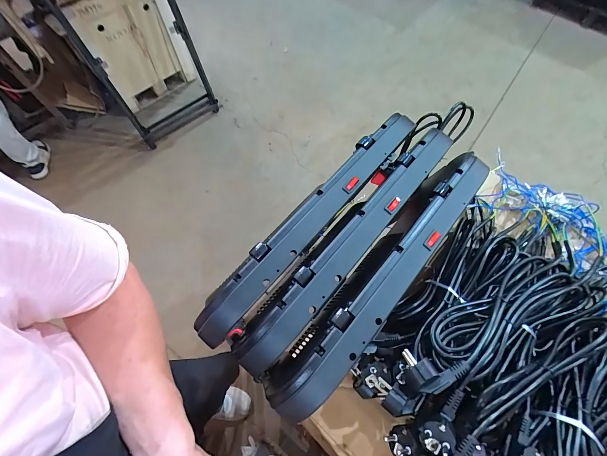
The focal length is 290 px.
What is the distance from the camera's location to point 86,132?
1816mm

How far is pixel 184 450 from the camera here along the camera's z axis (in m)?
0.334

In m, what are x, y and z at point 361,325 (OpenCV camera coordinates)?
(0.067, 0.115, 0.343)

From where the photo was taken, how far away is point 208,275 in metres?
1.481

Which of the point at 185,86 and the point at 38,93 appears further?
the point at 185,86

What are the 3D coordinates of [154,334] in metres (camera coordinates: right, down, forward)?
(-0.191, 0.137, 0.377)

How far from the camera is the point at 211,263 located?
1511 mm

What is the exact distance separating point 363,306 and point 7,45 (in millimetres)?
2775

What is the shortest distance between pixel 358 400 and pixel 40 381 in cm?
36.2

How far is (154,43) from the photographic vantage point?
1.844m

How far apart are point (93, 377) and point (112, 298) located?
89 mm

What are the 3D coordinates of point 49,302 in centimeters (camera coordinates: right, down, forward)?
(-21.7, 6.4, 25.1)

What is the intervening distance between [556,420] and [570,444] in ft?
0.079

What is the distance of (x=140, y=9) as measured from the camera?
5.534ft

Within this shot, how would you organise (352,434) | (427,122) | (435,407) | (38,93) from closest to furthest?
(435,407) → (352,434) → (427,122) → (38,93)

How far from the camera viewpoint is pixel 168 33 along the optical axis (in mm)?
1834

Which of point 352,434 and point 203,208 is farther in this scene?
point 203,208

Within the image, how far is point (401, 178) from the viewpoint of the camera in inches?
16.58

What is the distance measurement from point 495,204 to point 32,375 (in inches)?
25.65

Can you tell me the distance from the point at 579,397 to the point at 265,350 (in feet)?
1.286

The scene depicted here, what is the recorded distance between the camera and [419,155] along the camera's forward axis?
43.4 cm

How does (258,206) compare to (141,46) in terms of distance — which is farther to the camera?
(141,46)

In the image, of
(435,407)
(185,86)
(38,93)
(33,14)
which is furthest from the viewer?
(185,86)
